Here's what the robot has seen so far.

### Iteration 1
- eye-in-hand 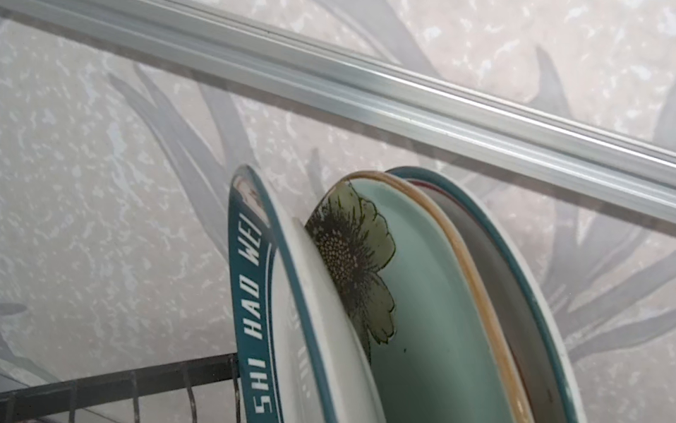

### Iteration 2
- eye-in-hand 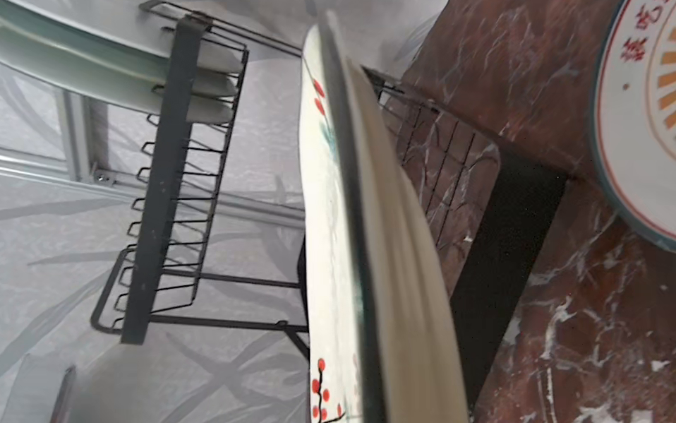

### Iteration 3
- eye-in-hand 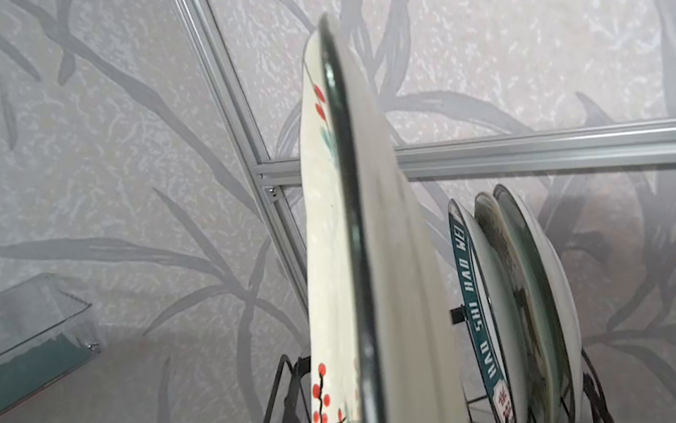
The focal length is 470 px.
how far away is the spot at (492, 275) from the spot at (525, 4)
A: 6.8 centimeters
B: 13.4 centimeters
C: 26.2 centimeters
C
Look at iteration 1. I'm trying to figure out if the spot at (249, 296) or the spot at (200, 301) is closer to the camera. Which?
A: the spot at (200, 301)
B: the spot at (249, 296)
B
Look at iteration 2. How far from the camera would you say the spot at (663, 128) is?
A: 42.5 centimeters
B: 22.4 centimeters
B
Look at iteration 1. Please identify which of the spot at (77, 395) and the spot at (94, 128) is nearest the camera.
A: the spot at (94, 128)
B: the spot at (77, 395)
B
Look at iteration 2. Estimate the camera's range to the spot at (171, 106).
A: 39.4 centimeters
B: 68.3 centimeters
A
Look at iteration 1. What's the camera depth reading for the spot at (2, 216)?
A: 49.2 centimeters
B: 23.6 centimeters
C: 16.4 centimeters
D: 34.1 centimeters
A
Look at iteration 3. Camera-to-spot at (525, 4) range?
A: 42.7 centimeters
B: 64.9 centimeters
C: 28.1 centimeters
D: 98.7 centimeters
A
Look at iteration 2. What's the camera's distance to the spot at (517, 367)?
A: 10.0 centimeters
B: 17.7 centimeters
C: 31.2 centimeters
C
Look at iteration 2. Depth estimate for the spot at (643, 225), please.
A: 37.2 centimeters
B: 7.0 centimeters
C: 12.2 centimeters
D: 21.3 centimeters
D
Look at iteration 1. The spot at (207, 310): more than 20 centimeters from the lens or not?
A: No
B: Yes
B
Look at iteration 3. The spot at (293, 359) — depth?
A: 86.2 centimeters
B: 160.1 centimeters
A
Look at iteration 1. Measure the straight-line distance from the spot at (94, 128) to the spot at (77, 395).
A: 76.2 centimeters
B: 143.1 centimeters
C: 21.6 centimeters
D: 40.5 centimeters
C
